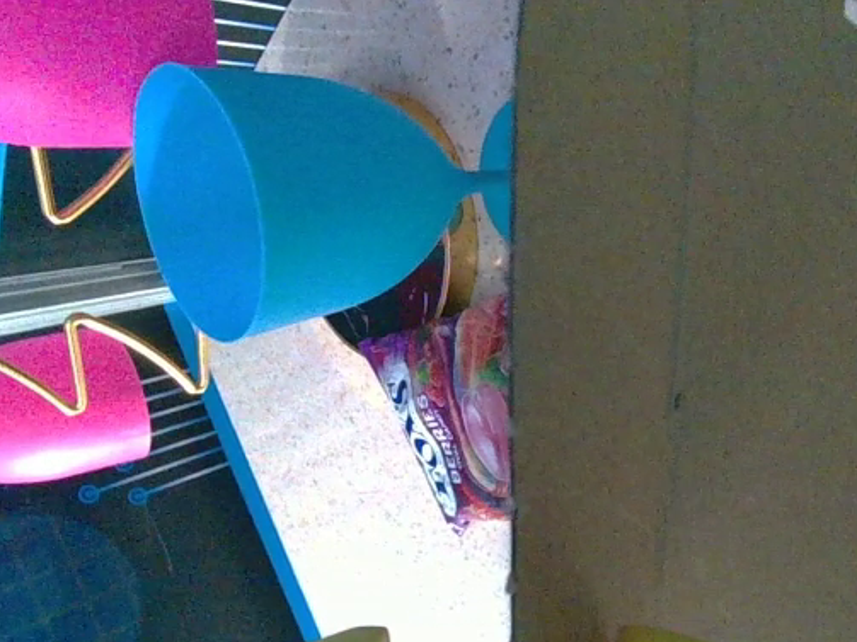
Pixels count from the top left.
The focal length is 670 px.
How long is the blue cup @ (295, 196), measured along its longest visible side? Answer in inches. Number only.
4.3
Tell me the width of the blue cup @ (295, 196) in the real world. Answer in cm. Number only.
7.5
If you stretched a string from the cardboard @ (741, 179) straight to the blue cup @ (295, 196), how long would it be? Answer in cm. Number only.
12.3
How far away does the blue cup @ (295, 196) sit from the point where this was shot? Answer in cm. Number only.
18.6
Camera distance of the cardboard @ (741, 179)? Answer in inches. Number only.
4.5
